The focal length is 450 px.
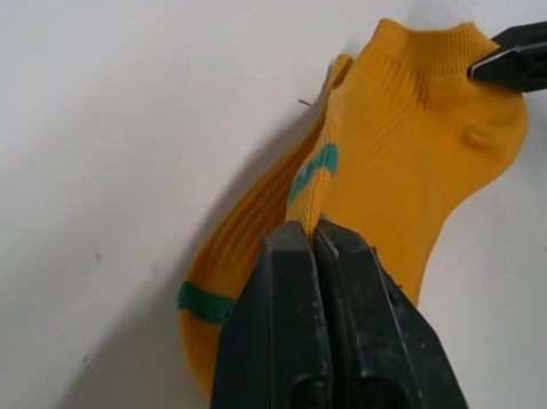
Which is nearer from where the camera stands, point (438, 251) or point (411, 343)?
point (411, 343)

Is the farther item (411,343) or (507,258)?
(507,258)

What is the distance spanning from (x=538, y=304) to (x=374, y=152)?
0.387ft

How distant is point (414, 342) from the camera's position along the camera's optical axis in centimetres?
6.4

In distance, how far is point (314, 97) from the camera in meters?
0.223

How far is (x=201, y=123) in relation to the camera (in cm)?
18.6

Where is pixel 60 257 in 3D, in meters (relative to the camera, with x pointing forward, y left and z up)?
(0.135, 0.065, -0.016)

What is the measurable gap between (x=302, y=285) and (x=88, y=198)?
10.4 cm

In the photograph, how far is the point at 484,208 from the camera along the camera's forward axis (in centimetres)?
24.0

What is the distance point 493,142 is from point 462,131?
17mm

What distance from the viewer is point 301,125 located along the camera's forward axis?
209 mm

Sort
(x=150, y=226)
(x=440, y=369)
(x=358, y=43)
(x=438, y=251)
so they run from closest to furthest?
(x=440, y=369) → (x=150, y=226) → (x=438, y=251) → (x=358, y=43)

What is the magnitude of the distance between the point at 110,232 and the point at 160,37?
0.102 metres

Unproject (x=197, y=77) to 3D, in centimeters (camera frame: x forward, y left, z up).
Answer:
(19.8, 3.4, 5.7)

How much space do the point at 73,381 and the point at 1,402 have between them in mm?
17

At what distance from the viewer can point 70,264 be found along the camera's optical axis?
5.34 inches

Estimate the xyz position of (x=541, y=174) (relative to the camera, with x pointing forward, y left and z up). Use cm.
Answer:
(28.7, -17.0, 1.9)

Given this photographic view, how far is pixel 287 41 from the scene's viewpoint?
23.8 cm

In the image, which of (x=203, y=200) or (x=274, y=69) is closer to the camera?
(x=203, y=200)

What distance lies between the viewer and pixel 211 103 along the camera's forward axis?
0.636 feet

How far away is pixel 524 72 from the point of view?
0.214 m

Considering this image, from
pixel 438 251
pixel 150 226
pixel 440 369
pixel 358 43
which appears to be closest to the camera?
pixel 440 369

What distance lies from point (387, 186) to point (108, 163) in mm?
105
